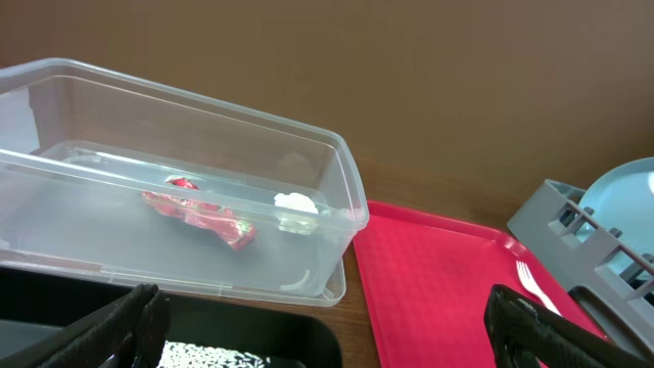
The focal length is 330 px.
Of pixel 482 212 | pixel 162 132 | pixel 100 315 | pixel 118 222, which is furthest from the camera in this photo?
pixel 482 212

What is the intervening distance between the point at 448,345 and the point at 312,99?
422 mm

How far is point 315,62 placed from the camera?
54.3 centimetres

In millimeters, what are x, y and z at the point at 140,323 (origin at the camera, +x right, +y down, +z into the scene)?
(-47, 35, 82)

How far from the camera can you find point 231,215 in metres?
0.23

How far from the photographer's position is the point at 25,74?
29.2 centimetres

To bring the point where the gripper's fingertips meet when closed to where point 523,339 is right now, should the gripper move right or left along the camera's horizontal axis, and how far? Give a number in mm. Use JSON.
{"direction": "right", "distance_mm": 47}

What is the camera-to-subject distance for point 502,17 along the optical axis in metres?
0.53

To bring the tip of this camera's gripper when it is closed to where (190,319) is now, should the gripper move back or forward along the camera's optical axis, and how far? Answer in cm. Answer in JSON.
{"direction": "forward", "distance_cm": 13.5}

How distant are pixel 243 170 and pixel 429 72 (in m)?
0.36

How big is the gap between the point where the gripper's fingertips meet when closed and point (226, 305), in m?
0.16

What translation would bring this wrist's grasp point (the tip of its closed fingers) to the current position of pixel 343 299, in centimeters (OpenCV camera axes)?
(1.7, 7.8, 23.0)

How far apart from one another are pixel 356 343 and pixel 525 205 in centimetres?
43.3

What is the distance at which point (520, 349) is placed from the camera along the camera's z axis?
8.0 centimetres

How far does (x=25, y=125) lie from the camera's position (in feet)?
0.99

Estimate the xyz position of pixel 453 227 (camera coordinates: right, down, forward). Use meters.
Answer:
(0.190, 0.064, 0.501)

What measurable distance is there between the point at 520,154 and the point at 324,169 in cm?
47.7

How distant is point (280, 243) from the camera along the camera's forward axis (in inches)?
10.15

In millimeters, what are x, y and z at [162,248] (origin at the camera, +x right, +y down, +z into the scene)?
(-126, 49, 253)

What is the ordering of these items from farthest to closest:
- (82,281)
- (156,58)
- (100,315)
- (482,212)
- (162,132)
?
1. (482,212)
2. (156,58)
3. (162,132)
4. (82,281)
5. (100,315)

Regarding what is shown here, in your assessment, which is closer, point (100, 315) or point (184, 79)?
point (100, 315)

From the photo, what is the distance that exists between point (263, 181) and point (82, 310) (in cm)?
24.0

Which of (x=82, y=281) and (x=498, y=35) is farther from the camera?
(x=498, y=35)

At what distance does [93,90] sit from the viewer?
1.129 ft

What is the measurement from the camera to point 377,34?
52.9 cm

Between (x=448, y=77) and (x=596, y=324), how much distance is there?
417mm

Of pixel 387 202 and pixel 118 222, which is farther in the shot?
pixel 387 202
